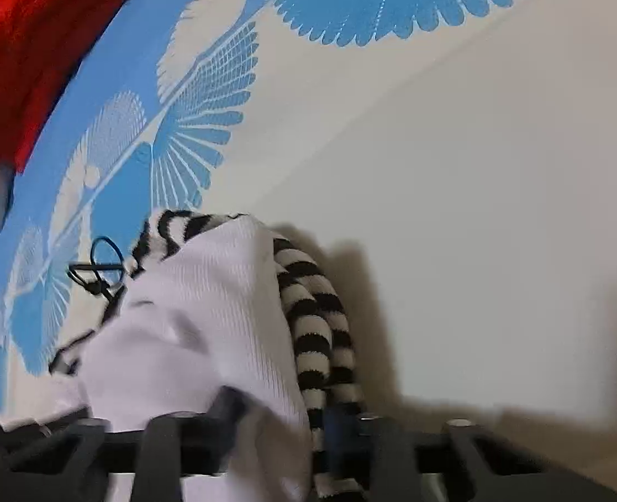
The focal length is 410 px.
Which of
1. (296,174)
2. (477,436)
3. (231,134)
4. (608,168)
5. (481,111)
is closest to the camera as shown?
(477,436)

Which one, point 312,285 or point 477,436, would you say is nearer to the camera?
point 477,436

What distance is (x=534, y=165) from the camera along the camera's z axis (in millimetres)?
156

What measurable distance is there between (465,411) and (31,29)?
2.787ft

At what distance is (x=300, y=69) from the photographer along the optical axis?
25.9 centimetres

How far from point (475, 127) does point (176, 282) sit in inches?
5.85

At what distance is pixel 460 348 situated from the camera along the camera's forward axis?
6.32 inches

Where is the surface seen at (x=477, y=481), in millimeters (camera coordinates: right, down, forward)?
(32, 41, 62)

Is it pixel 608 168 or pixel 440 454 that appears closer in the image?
pixel 440 454

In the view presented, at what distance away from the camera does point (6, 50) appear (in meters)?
0.556

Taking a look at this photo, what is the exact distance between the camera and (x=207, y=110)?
12.53 inches

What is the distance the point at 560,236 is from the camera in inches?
5.67

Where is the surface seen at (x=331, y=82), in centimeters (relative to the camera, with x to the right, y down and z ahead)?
(1.5, -10.4, 23.8)

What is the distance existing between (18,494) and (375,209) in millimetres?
185

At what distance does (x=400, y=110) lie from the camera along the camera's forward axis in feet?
0.668

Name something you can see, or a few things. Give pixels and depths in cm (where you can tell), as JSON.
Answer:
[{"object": "red knit", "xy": [26, 44], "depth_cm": 57.4}, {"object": "striped sock", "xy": [314, 327], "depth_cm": 15.0}, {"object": "white sock", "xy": [215, 327]}]

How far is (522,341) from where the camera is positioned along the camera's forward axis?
14.5 cm
